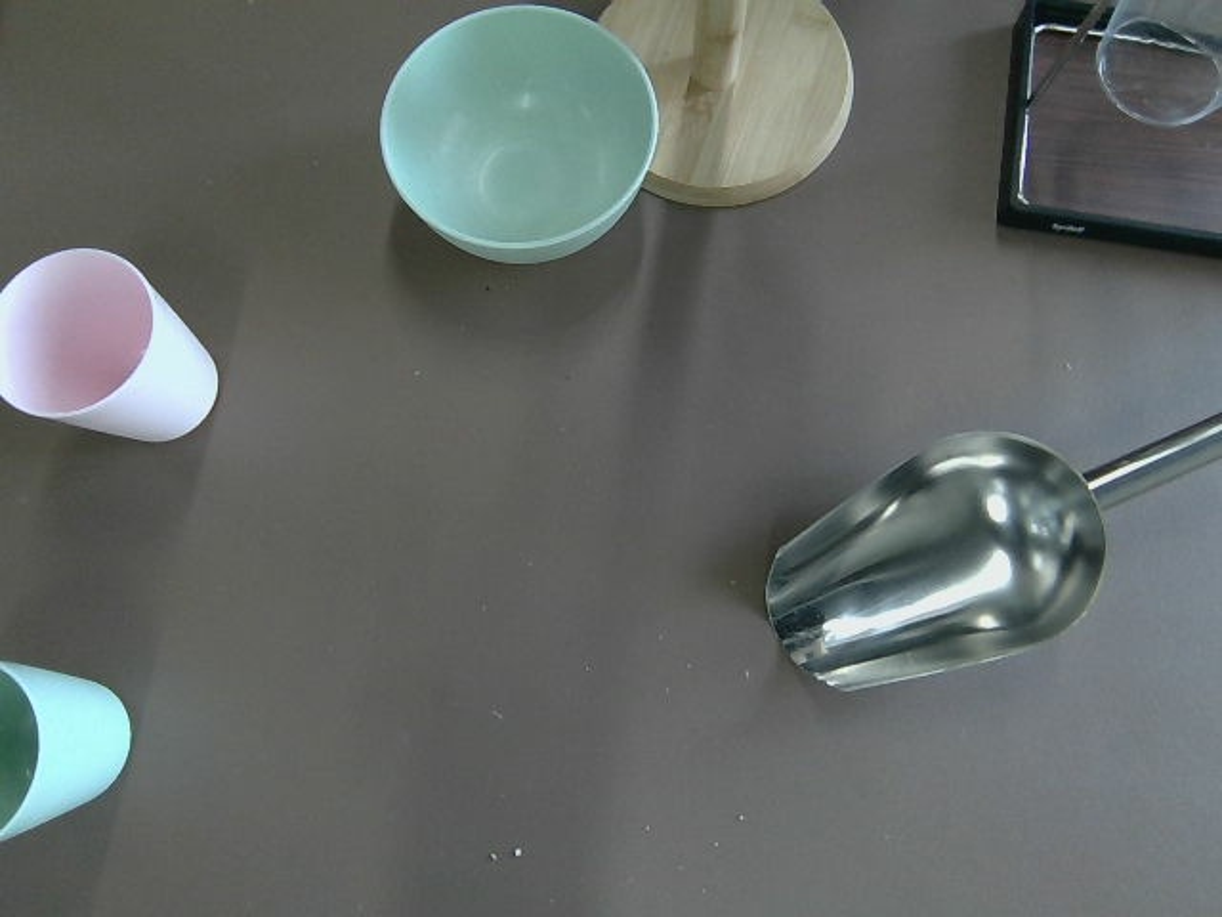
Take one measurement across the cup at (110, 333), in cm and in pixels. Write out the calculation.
Real size: about 7.6 cm
Edge pixels: (91, 429), (125, 261)
Apparent size = sqrt((125 - 91)^2 + (429 - 261)^2) = 171 px
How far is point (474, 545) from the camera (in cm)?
43.3
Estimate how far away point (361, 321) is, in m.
0.46
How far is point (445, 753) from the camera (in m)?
0.41
